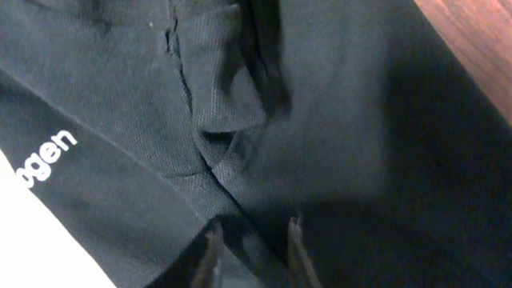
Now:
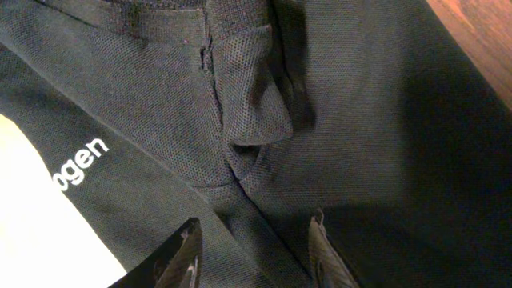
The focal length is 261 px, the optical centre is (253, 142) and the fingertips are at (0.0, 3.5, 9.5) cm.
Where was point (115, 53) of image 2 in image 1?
[75, 38]
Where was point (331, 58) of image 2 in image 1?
[306, 41]
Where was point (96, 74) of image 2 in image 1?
[55, 60]
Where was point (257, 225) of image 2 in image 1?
[235, 215]
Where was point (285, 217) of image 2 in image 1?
[260, 205]
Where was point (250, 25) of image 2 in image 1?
[216, 4]
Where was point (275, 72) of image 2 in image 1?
[247, 55]
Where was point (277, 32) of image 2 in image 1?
[249, 14]
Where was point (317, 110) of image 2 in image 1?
[292, 95]
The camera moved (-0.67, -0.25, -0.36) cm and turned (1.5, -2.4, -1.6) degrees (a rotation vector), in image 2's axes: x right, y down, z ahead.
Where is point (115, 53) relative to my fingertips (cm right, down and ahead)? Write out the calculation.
Match in image 1: (75, 38)
Lens distortion: small
Corrected for the turn = (75, 38) rotated by (-1.5, 2.4, 1.6) degrees = (95, 44)
Disparity in x = 95 - 115 = -20 px
Pixels from centre = 95 - 253 = -158 px
Depth = (focal length * move right - pixels from centre * move ahead) / disparity = (261 * (-0.67) - (-158) * (-0.36)) / (-20) = (-174.87 - 56.88) / (-20) = -231.75 / (-20) = 11.6 cm
Right of the camera = (x - centre x) * depth / focal length = (115 - 253) * 11.6 / 261 = -6.1 cm
Down from the camera = (y - centre y) * depth / focal length = (53 - 142) * 11.6 / 261 = -4.0 cm
From the fingertips = (right, down, depth) - fingertips = (-6.1, -4.0, 11.6) - (0.0, 3.5, 9.5) = (-6.1, -7.5, 2.1) cm
Between the fingers? no
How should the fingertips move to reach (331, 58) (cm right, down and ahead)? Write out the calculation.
Match in image 1: (306, 41)
Lens distortion: small
Corrected for the turn = (306, 41) rotated by (-1.5, 2.4, 1.6) degrees = (320, 50)
Disparity in x = 320 - 331 = -11 px
Pixels from centre = 320 - 253 = 67 px
Depth = (focal length * move right - pixels from centre * move ahead) / disparity = (261 * (-0.67) - 67 * (-0.36)) / (-11) = (-174.87 - (-24.12)) / (-11) = -150.75 / (-11) = 13.7 cm
Right of the camera = (x - centre x) * depth / focal length = (331 - 253) * 13.7 / 261 = 4.1 cm
Down from the camera = (y - centre y) * depth / focal length = (58 - 142) * 13.7 / 261 = -4.4 cm
From the fingertips = (right, down, depth) - fingertips = (4.1, -4.4, 13.7) - (0.0, 3.5, 9.5) = (4.1, -7.9, 4.2) cm
Between the fingers? no
